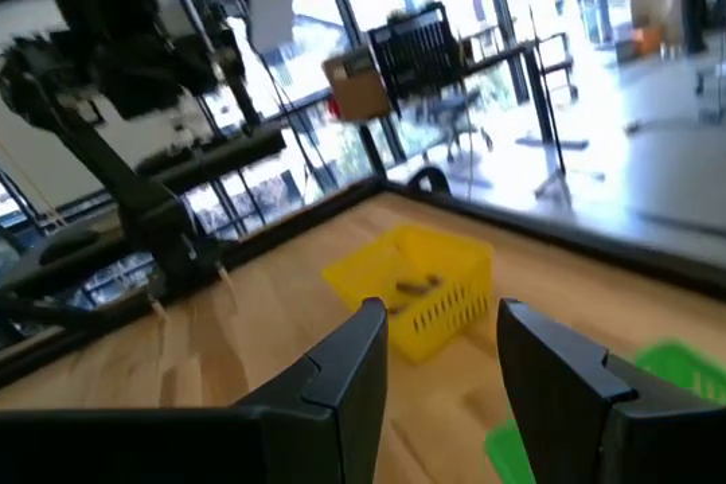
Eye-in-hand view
Along the tool's pointing axis, how far past the tip is the yellow bin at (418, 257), in cm?
34.4 centimetres

